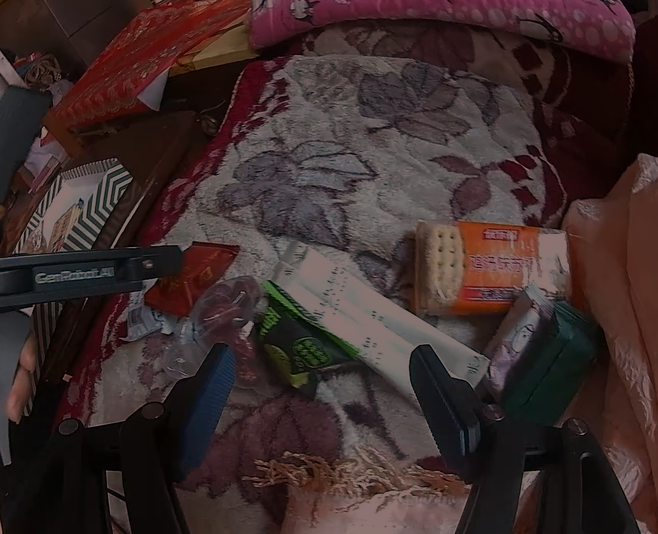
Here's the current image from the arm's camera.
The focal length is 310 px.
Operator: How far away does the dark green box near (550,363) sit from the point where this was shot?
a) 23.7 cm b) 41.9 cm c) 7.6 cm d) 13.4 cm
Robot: d
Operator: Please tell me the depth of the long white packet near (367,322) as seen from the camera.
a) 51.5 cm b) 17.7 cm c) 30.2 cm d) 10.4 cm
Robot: b
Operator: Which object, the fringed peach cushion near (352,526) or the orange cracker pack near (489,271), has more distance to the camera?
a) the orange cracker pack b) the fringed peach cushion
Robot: a
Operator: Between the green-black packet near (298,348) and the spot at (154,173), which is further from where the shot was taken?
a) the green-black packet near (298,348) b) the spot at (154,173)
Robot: b
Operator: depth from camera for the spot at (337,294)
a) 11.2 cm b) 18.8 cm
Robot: b
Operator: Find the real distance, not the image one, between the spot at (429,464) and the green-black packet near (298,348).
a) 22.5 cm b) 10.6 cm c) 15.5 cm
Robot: b
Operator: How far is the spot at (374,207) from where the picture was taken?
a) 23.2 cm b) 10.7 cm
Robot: a
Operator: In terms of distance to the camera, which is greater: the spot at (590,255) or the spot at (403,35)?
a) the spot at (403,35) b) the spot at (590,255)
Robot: a
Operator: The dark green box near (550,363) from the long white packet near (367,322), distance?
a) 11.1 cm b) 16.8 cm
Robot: a
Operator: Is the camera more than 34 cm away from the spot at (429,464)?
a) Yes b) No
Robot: b
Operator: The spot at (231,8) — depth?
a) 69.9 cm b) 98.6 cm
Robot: a
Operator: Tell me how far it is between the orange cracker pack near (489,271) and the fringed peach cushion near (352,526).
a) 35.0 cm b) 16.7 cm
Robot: b
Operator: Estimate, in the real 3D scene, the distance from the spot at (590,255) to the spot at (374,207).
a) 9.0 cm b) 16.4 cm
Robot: b
